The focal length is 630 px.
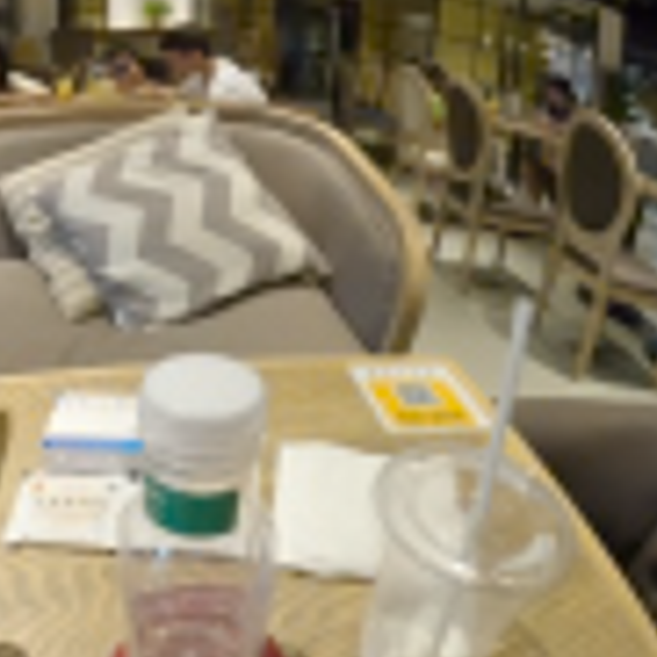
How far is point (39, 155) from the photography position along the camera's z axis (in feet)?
3.96

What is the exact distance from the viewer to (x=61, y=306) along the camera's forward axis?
3.422ft

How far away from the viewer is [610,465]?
28.83 inches

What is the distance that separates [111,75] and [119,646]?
352.9 centimetres

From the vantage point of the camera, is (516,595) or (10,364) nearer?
(516,595)

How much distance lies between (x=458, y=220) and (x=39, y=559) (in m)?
3.83

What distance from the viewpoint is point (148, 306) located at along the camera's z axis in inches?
40.77

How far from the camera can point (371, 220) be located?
1.11m

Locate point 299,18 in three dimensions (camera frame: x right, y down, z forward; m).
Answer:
(-0.110, -3.029, 5.509)

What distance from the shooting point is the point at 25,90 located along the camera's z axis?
101.73 inches

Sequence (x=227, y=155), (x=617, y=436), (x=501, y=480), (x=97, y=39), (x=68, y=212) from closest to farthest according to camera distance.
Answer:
1. (x=501, y=480)
2. (x=617, y=436)
3. (x=68, y=212)
4. (x=227, y=155)
5. (x=97, y=39)

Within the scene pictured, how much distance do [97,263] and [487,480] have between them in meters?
0.95

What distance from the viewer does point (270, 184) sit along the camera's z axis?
4.181ft

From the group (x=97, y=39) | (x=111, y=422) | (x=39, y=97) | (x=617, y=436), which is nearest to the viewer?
(x=111, y=422)

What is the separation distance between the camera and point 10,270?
114.2 centimetres

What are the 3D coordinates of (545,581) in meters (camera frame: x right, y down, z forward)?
(0.084, 0.087, 0.213)

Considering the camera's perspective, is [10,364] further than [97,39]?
No

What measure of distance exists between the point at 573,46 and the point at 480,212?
464.0 cm

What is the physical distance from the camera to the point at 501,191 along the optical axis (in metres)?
2.83

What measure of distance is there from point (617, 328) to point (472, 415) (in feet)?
9.11

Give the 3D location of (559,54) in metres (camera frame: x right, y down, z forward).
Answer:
(2.597, -3.150, 6.020)

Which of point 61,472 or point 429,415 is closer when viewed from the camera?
point 61,472

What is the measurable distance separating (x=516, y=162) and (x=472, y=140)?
5.502ft
